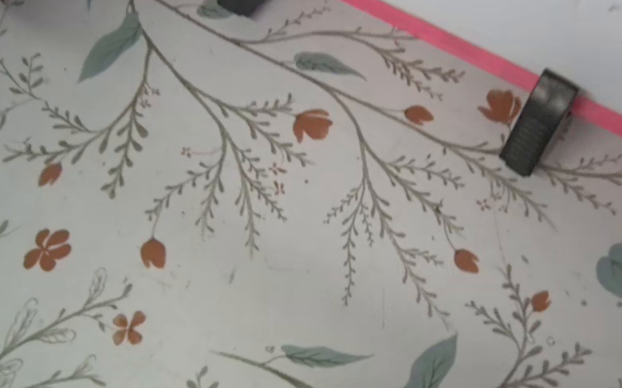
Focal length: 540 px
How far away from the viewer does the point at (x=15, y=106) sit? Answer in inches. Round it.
10 inches

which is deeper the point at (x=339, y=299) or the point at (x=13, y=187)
the point at (x=13, y=187)

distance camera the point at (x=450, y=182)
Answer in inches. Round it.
8 inches

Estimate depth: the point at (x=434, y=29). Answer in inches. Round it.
8 inches

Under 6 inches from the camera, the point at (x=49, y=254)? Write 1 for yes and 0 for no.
0

